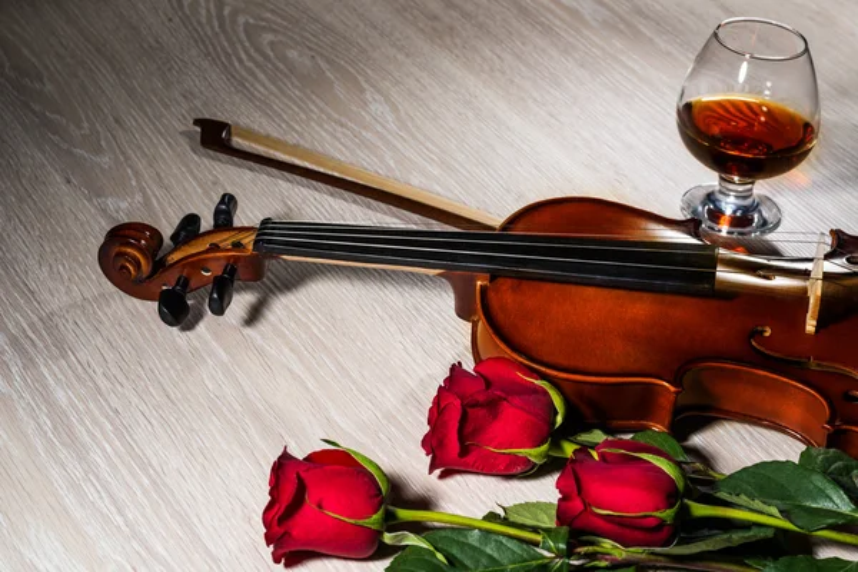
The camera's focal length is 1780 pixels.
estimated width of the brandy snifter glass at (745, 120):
78 mm
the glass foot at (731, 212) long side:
56 mm
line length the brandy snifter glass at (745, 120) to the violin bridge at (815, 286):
150 mm
